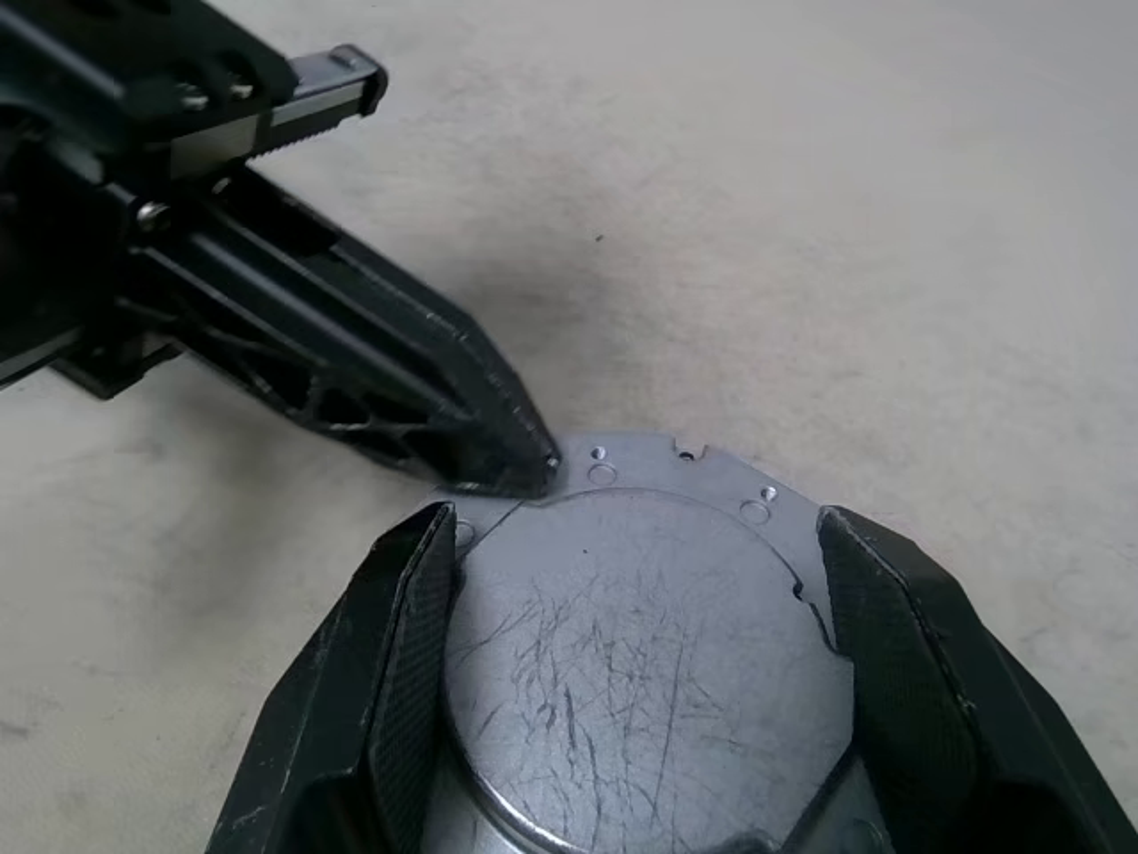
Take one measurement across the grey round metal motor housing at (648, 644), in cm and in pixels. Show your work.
Physical size ≈ 5.1 cm
Opposite edges: (447, 644), (829, 644)
Size in pixels = 829 − 447 = 382 px
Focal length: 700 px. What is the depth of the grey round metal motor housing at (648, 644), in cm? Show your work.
Depth = focal length × physical size ÷ size in pixels = 700 × 5.1 ÷ 382 = 9.3 cm
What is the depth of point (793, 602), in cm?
9.7
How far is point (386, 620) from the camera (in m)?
0.08
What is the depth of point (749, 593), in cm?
9.8
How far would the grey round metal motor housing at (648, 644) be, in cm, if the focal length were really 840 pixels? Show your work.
Depth = focal length × physical size ÷ size in pixels = 840 × 5.1 ÷ 382 = 11.2 cm
